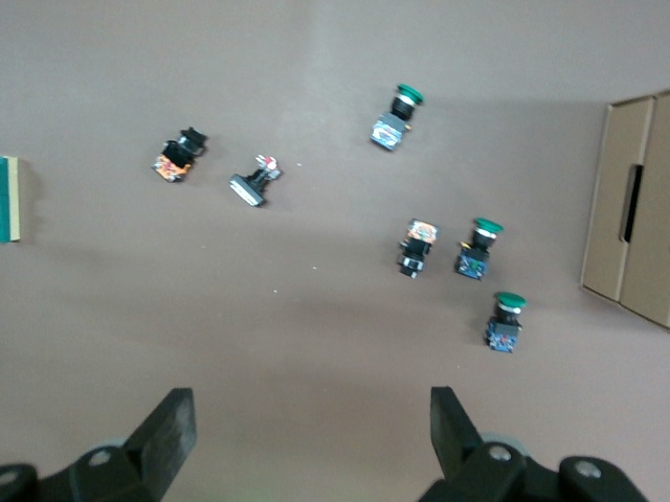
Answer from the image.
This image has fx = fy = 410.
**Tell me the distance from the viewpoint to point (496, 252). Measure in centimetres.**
55.9 centimetres.

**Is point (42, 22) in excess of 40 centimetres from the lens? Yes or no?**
Yes.

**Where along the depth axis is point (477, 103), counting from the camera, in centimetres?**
52.5 centimetres.

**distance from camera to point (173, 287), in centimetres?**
59.8 centimetres.

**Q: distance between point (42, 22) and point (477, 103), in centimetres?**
58.8 centimetres.

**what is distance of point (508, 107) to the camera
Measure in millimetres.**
523 millimetres.

